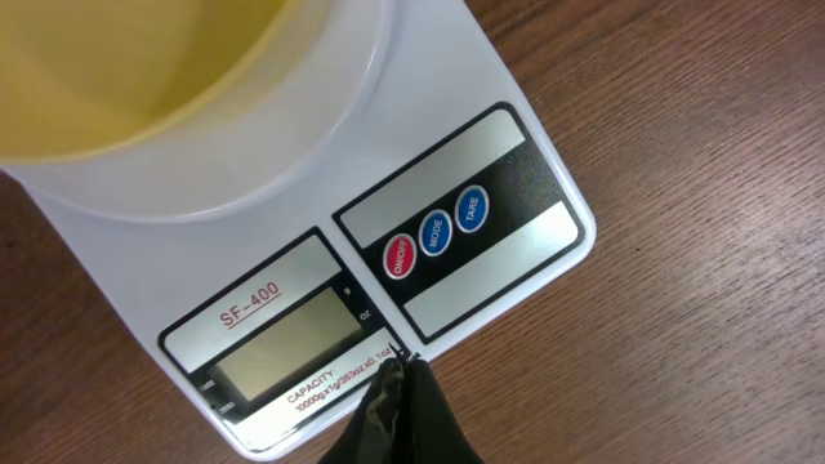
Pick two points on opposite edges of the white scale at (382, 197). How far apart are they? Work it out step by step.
Physical size ≈ 15.2 cm
Opposite edges: (126, 324), (510, 76)
Size in the image = √((510 - 126)² + (324 - 76)²) = 457 px
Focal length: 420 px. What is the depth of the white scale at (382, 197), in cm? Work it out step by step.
Distance from the camera = focal length · physical size / size in the image = 420 · 15.2 / 457 = 14.0 cm
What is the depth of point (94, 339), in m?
0.164
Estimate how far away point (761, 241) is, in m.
0.160
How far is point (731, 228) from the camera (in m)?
0.160
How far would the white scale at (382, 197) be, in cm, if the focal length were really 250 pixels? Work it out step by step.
Distance from the camera = focal length · physical size / size in the image = 250 · 15.2 / 457 = 8.3 cm
